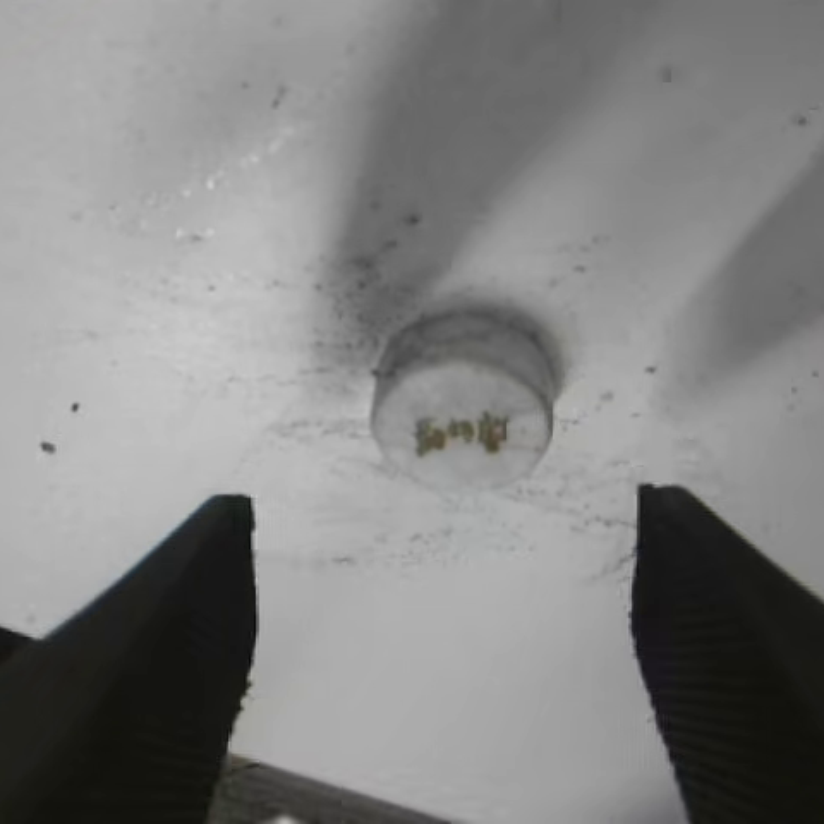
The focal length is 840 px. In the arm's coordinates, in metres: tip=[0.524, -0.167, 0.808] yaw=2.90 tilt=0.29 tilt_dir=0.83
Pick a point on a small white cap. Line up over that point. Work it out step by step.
Small white cap: at (466, 397)
Spot straight below the gripper: (462, 462)
Gap right in the picture ≈ 0.001 m
Gap up in the picture ≈ 0.014 m
Picture right, in the arm's axes = (cos(yaw), sin(yaw)) = (cos(2.90), sin(2.90)) = (-0.971, 0.239)
Picture up, in the arm's axes = (-sin(yaw), cos(yaw)) = (-0.239, -0.971)
Move = gap right × picture right + gap up × picture up = 0.001 × (-0.971, 0.239) + 0.014 × (-0.239, -0.971) = (-0.004, -0.013) m
Target = tip + move = (0.524, -0.167) + (-0.004, -0.013) = (0.520, -0.180) m
Length of the move = √((-0.004)² + (-0.013)²) = 0.014 m
Lined up to begin with (within 0.02 m)? 0.014 < 0.02, so yes
